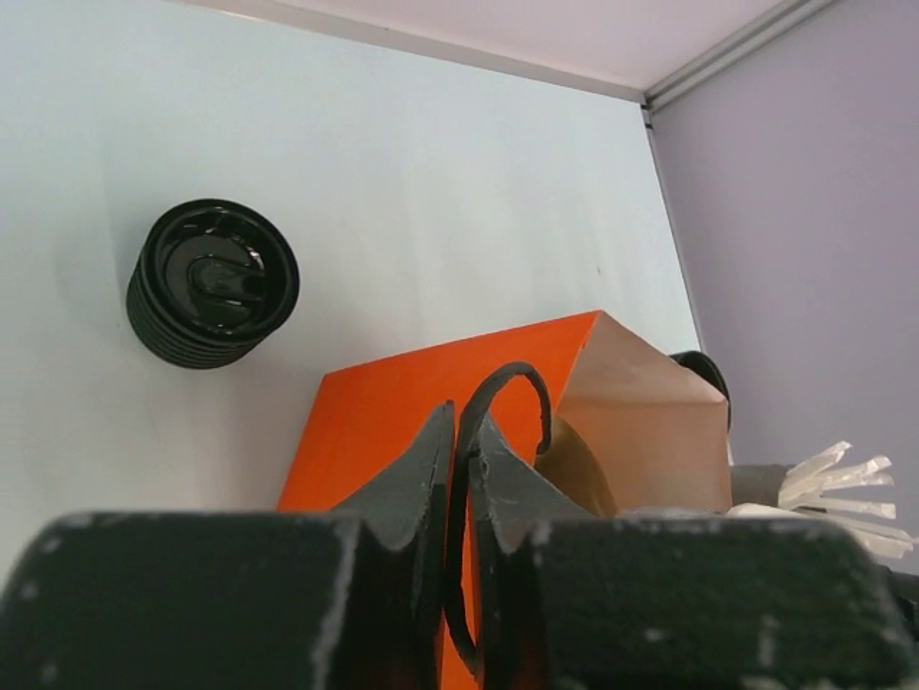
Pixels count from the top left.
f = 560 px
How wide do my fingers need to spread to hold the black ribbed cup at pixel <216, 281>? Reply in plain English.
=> The breadth of the black ribbed cup at pixel <216, 281> is about 0.111 m.
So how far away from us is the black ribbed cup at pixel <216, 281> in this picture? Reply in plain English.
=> The camera is separated from the black ribbed cup at pixel <216, 281> by 0.343 m.
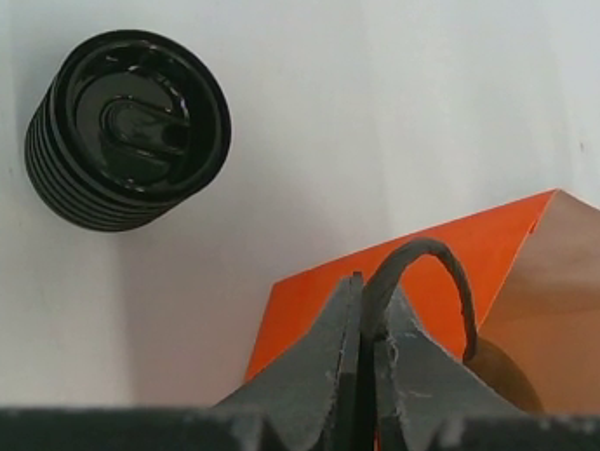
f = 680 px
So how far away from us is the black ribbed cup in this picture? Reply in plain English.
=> The camera is separated from the black ribbed cup by 0.348 m.
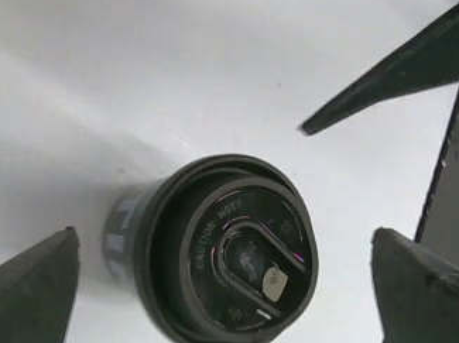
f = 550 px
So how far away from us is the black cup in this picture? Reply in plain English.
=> The camera is separated from the black cup by 0.226 m.
